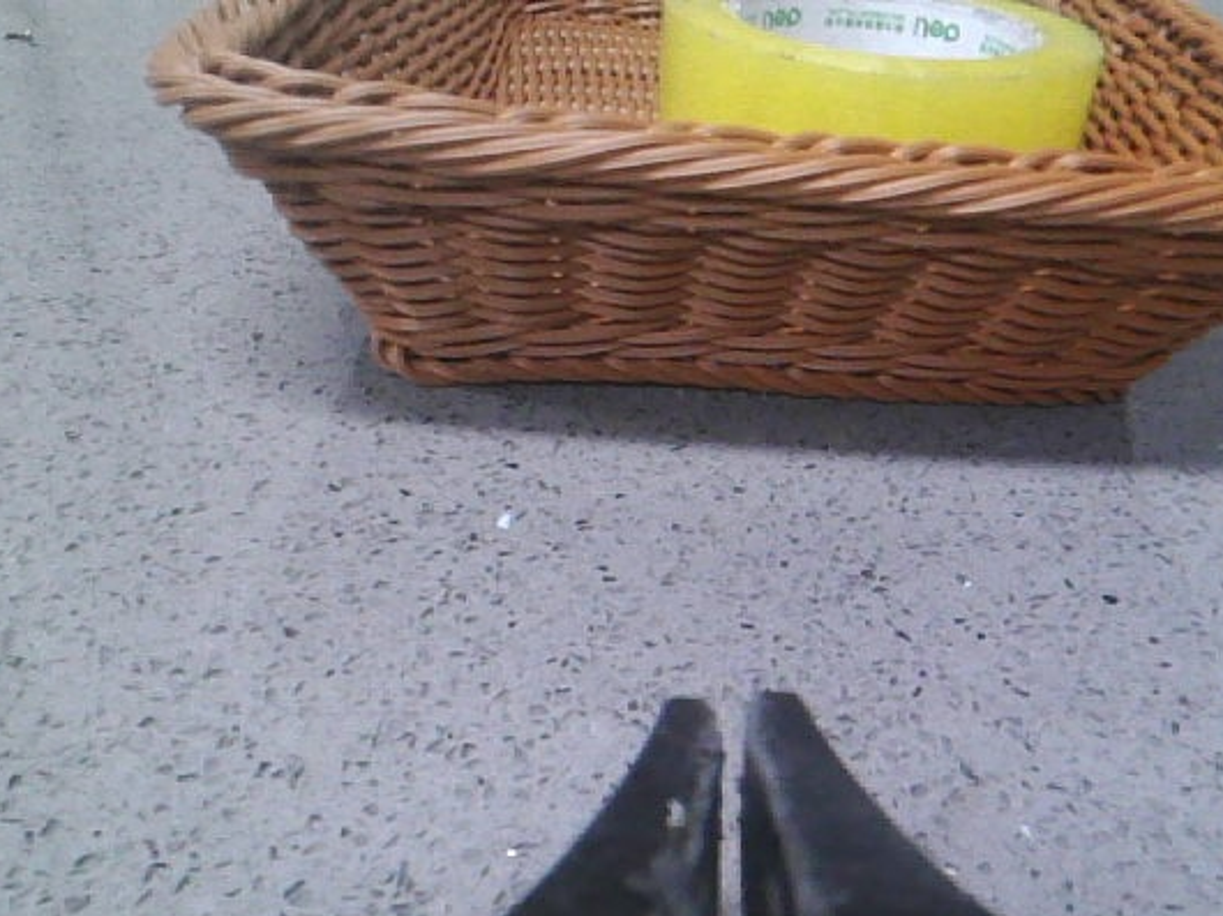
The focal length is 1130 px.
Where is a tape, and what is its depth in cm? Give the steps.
Position in the image: (905, 70)
Edges: (660, 55), (1093, 79)
Size in pixels = √((1093 − 660)² + (79 − 55)²) = 434 px
Actual size ≈ 10.4 cm
Distance = focal length × actual size ÷ size in pixels = 1130 × 10.4 ÷ 434 = 27.1 cm
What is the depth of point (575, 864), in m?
0.079
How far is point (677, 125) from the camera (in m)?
0.195
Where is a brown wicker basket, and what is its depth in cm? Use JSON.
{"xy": [469, 160], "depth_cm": 18.7}
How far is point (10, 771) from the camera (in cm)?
15.8
